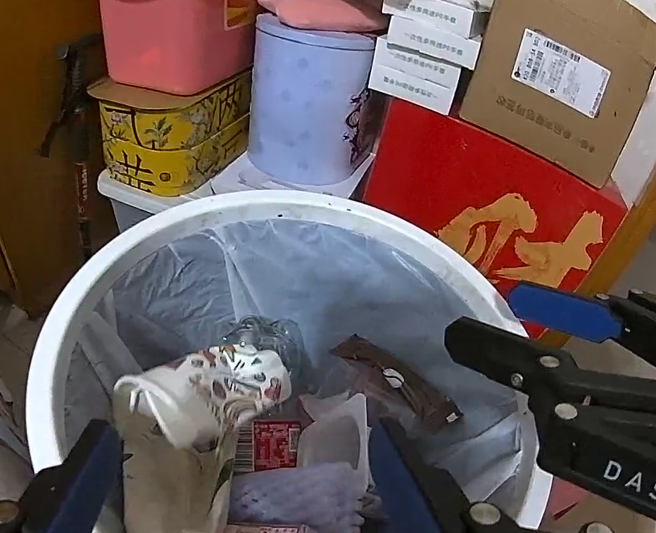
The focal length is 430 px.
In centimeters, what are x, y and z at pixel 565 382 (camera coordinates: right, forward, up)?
(7.2, 11.2, -3.1)

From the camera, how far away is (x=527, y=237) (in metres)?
0.608

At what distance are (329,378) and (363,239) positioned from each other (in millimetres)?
99

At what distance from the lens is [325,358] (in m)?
0.297

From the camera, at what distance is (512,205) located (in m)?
0.589

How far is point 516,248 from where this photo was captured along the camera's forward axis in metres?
0.625

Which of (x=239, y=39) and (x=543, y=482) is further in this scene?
(x=239, y=39)

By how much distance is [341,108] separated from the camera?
0.594 metres

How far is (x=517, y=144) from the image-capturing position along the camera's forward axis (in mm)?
538

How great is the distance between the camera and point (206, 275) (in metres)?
0.253

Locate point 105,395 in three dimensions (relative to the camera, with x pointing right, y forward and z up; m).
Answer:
(-0.107, 0.185, -0.063)

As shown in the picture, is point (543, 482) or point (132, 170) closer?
point (543, 482)

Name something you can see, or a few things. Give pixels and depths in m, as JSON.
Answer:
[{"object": "cardboard box", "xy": [565, 67], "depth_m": 0.447}, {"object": "pink tub", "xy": [171, 32], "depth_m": 0.495}, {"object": "patterned paper cup", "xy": [220, 384], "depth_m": 0.183}, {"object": "lilac canister", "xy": [312, 102], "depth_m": 0.580}, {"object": "brown wrapper", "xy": [396, 384], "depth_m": 0.239}, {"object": "yellow tin", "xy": [171, 137], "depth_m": 0.590}]

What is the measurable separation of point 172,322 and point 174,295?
0.019 metres

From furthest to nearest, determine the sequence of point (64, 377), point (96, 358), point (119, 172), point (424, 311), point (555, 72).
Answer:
point (119, 172)
point (555, 72)
point (424, 311)
point (96, 358)
point (64, 377)

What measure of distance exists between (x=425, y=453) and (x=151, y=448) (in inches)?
6.10

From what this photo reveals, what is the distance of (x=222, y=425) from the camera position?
176 millimetres

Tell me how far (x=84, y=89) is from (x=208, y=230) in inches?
20.05
